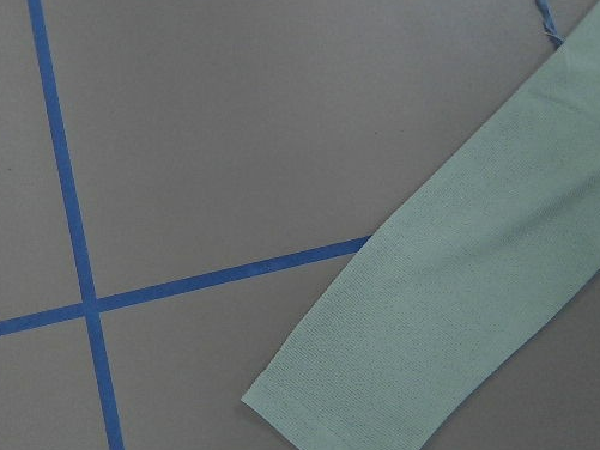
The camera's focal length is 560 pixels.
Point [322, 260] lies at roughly 419 mm from the camera.
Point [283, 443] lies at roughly 398 mm from the camera.
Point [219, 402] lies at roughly 397 mm from the camera.
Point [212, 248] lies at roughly 413 mm from the camera.
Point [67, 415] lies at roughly 388 mm from the camera.
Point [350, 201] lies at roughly 426 mm from the camera.
